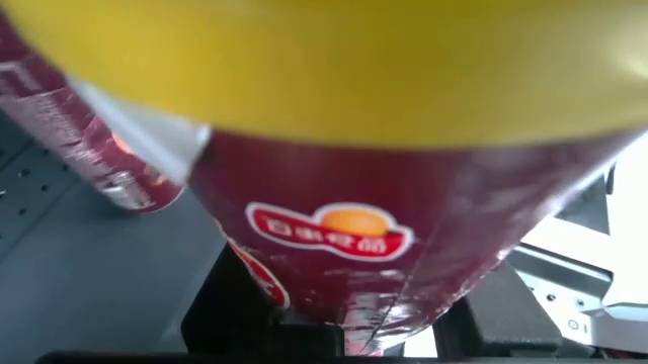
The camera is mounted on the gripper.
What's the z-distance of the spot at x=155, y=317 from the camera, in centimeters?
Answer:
The camera is 23.5 centimeters from the spot at x=155, y=317.
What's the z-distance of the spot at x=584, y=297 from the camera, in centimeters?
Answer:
The camera is 42.0 centimeters from the spot at x=584, y=297.
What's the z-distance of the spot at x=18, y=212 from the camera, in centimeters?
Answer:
The camera is 26.6 centimeters from the spot at x=18, y=212.
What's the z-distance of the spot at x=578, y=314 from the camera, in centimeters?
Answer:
The camera is 41.0 centimeters from the spot at x=578, y=314.
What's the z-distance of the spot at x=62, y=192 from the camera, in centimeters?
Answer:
The camera is 28.6 centimeters from the spot at x=62, y=192.
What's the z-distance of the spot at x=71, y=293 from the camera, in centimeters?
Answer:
The camera is 24.3 centimeters from the spot at x=71, y=293.
